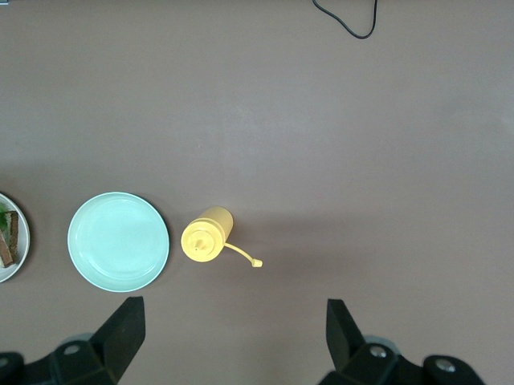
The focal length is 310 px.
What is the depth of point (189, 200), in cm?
61.6
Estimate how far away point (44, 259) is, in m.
0.630
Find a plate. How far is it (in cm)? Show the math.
Pixel: (118, 238)
Edges: (67, 241), (169, 241)
Apparent size = 169 - 67 = 102 px
Real size ≈ 19.7 cm
Depth = focal length * real size / apparent size = 310 * 19.7 / 102 = 59.9 cm
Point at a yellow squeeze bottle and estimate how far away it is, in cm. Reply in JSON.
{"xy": [204, 237], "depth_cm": 44.7}
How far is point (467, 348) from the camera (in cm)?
63.8
